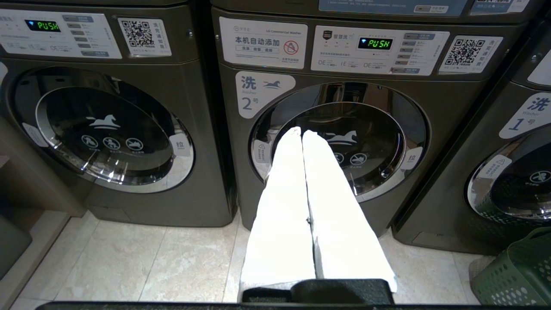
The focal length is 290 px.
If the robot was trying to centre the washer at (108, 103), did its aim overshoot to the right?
Yes.

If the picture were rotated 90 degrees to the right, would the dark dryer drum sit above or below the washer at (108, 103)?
Below.

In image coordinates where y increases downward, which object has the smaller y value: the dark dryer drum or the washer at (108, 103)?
The washer.

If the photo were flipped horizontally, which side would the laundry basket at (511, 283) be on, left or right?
Left.

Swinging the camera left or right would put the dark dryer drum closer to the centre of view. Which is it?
Right.

